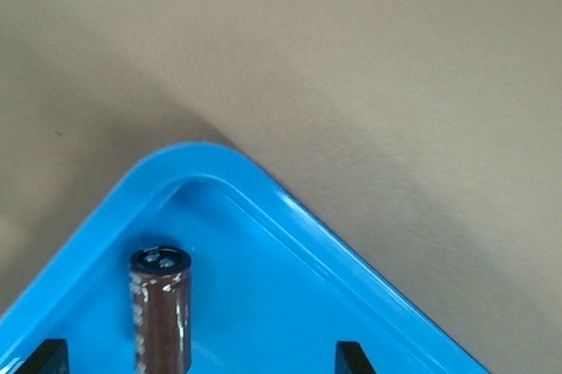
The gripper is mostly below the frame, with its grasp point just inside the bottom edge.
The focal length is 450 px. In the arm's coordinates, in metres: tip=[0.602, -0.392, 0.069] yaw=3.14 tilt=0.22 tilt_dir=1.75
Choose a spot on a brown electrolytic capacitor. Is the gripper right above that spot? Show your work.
Brown electrolytic capacitor: pixel (161, 313)
Where the gripper would land: (204, 273)
Error right in the image ≈ -0.020 m
Error up in the image ≈ -0.005 m
Image right, in the arm's axes = (cos(yaw), sin(yaw)) = (cos(3.14), sin(3.14)) = (-1.000, 0.002)
Image up, in the arm's axes = (-sin(yaw), cos(yaw)) = (-0.002, -1.000)
Move = error right · image right + error up · image up = -0.020 · (-1.000, 0.002) + (-0.005) · (-0.002, -1.000) = (0.020, 0.005) m
Target = tip + move = (0.602, -0.392) + (0.020, 0.005) = (0.622, -0.387) m
Length of the move = √(0.020² + 0.005²) = 0.021 m
Lined up (within 0.02 m)? 0.021 ≥ 0.02, so no
